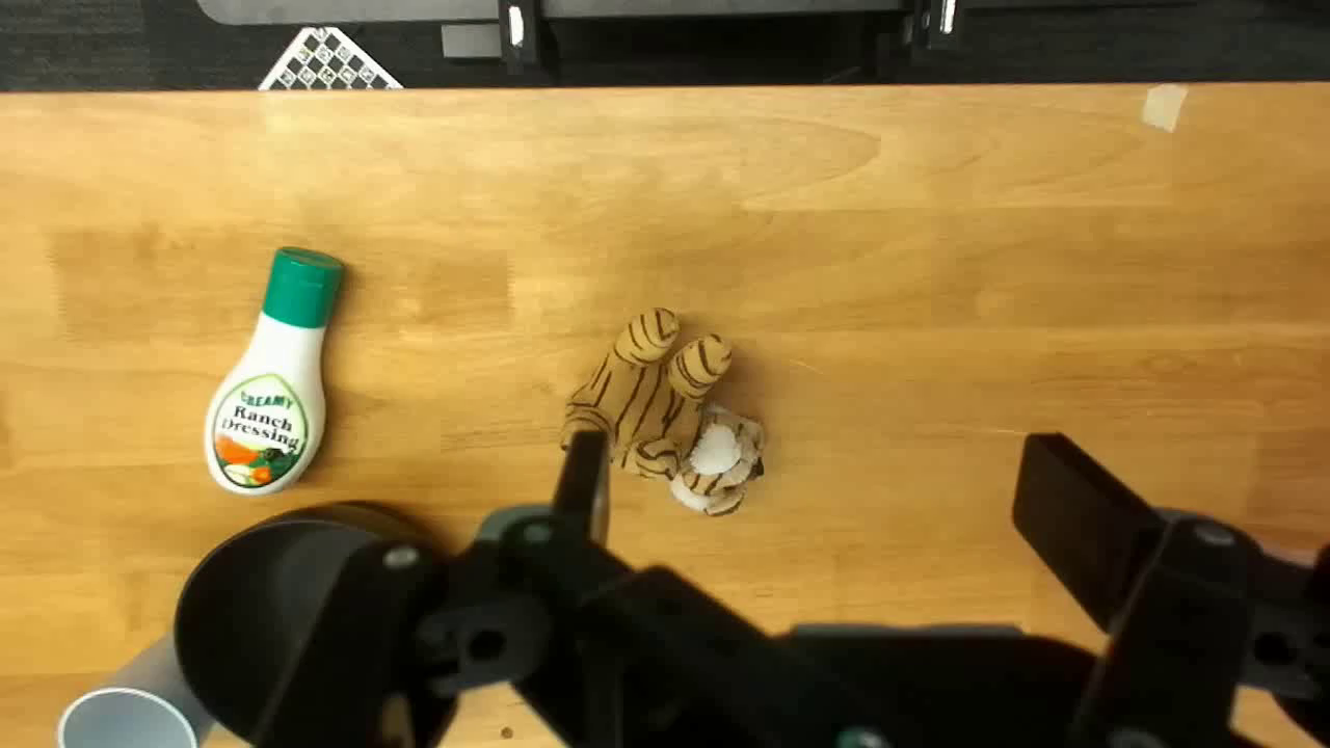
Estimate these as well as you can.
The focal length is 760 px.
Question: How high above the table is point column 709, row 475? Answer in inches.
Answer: 2.4 in

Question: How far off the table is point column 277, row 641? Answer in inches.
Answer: 0.6 in

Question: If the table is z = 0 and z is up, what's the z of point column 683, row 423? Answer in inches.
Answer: 2.0 in

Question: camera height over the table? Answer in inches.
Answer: 18.6 in

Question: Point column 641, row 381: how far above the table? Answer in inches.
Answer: 1.9 in

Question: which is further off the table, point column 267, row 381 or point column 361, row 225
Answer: Point column 267, row 381

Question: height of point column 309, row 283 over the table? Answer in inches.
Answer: 1.4 in

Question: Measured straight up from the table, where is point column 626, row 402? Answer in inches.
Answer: 2.2 in

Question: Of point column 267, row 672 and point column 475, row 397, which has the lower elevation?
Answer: Point column 475, row 397

